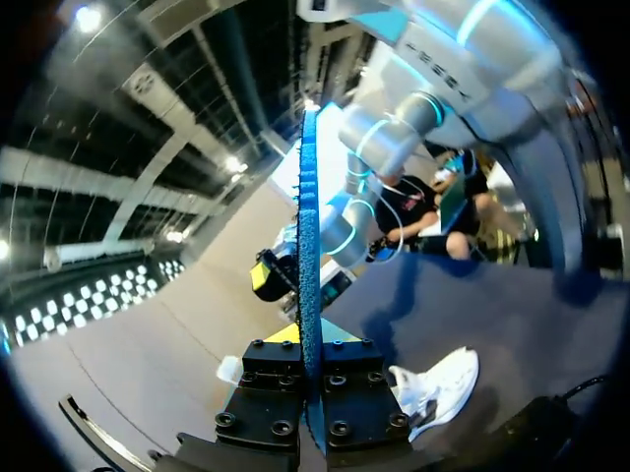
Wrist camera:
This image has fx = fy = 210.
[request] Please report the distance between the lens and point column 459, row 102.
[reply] Roughly 1.1 ft.
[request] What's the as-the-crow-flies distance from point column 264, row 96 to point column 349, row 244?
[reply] Roughly 18.8 ft.
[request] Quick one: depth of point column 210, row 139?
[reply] Roughly 14.5 ft.
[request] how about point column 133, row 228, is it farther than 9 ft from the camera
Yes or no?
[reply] Yes.
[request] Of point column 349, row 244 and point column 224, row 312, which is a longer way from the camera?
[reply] Point column 224, row 312.
